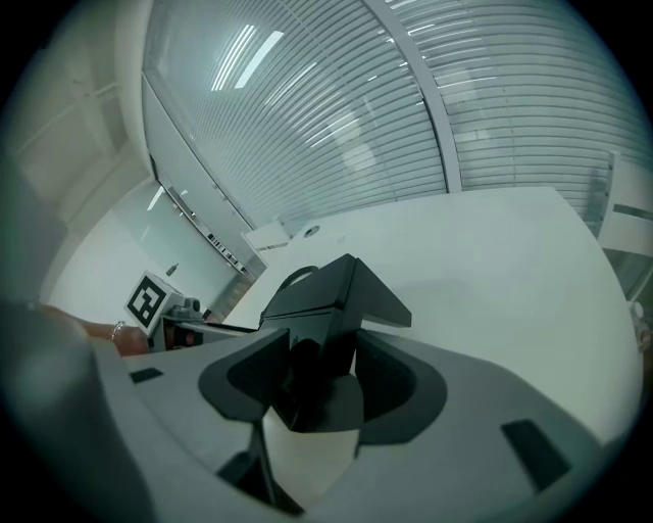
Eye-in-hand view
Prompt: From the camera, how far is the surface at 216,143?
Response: 55.8 centimetres

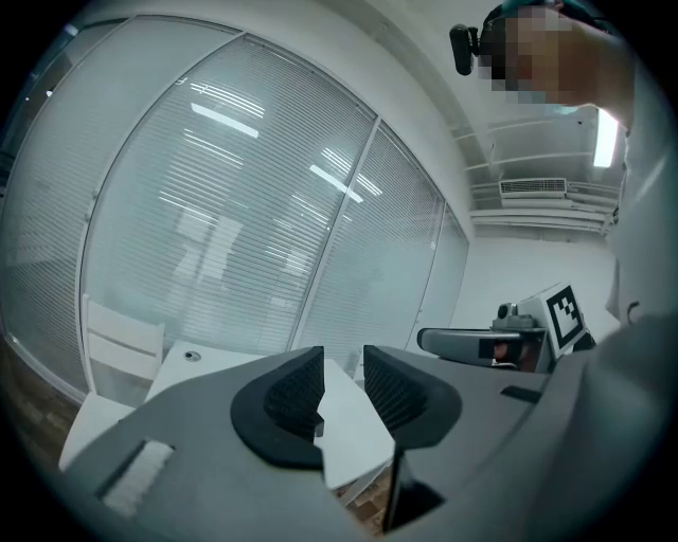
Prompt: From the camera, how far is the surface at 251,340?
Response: 66.1 centimetres

